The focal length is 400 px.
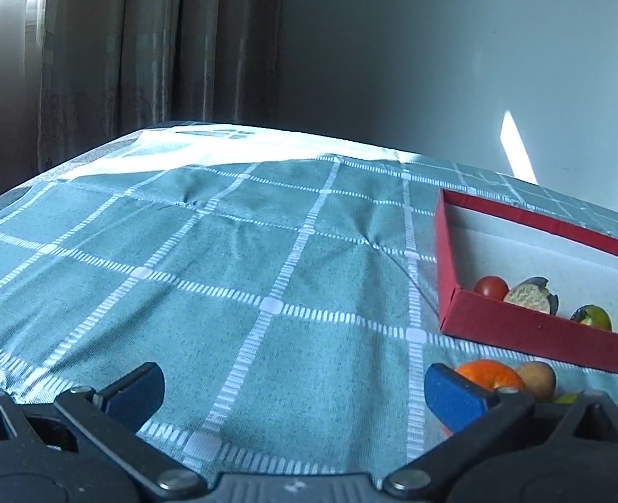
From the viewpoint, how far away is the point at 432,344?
0.723ft

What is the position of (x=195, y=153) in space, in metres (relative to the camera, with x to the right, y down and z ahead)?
(-0.144, -0.126, 0.483)

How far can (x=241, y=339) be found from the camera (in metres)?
0.204

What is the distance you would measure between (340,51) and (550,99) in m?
0.652

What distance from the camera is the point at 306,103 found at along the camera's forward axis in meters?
1.246

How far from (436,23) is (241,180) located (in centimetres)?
92.8

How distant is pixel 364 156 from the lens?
0.559m

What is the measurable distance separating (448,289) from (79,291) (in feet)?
0.748

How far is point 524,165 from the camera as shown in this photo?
1.019m

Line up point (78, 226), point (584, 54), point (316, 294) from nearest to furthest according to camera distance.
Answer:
point (316, 294), point (78, 226), point (584, 54)

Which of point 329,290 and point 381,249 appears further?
point 381,249

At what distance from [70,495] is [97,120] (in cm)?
89.2

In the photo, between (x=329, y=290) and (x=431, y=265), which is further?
(x=431, y=265)

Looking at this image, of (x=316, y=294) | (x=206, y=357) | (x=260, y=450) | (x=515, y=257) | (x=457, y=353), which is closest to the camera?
(x=260, y=450)

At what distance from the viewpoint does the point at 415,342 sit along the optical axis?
8.65 inches

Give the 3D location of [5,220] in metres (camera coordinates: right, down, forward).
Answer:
(-0.277, -0.033, 0.284)

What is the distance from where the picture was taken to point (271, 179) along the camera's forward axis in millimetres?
424

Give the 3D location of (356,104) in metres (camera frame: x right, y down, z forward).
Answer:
(0.151, -0.462, 1.180)

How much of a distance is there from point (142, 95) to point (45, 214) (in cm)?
57.7

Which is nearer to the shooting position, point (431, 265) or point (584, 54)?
point (431, 265)

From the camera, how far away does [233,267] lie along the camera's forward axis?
0.264 metres

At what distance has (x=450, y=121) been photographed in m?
1.075

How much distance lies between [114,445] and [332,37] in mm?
1280
